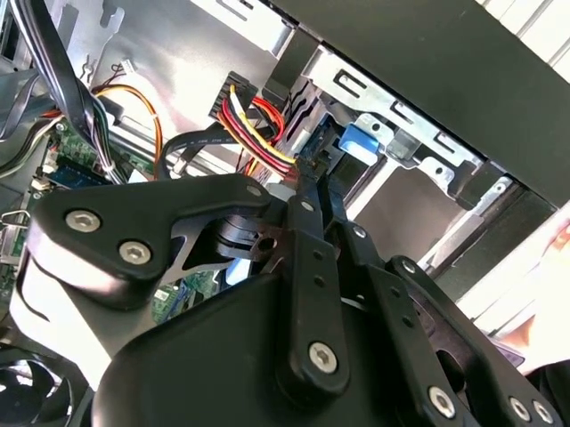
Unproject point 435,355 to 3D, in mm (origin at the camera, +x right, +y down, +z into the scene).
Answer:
(33, 32, 77)

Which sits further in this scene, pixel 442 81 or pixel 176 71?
pixel 176 71

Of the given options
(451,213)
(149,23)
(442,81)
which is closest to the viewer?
(442,81)

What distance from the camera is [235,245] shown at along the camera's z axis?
112 millimetres

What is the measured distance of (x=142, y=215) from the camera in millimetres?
81

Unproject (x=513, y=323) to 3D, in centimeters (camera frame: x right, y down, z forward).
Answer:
(27.9, 13.5, 42.4)

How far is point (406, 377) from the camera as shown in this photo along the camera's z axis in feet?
0.23

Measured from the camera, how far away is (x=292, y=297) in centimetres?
7.6

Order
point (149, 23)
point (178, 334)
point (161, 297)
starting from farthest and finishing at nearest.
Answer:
point (161, 297) > point (149, 23) > point (178, 334)

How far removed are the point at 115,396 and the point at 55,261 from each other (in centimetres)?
3.0

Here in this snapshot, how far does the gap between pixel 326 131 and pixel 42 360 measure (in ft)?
1.17

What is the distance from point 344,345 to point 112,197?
2.38 inches

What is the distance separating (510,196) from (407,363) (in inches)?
4.33

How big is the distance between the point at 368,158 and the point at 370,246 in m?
0.04

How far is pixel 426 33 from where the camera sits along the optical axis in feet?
0.38

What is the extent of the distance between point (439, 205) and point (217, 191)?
0.14 meters

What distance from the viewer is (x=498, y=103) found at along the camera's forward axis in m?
0.13

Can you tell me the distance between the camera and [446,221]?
17.9 cm

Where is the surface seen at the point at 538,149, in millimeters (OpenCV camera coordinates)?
(98, -24, 134)

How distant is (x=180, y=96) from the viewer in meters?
0.29

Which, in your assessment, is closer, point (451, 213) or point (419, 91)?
point (419, 91)

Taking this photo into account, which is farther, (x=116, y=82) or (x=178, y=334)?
(x=116, y=82)

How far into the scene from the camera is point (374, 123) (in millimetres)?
143
